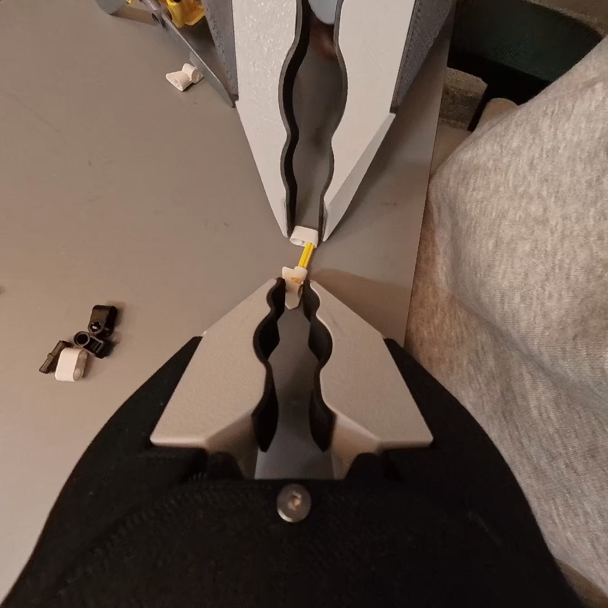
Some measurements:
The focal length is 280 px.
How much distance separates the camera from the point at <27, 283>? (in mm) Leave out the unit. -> 142
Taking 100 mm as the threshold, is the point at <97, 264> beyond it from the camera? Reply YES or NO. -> YES
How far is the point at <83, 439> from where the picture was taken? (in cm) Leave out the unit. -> 12.7
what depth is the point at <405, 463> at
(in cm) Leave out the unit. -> 6.0
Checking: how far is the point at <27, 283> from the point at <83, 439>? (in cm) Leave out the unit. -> 8.5
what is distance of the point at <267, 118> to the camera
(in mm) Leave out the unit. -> 123
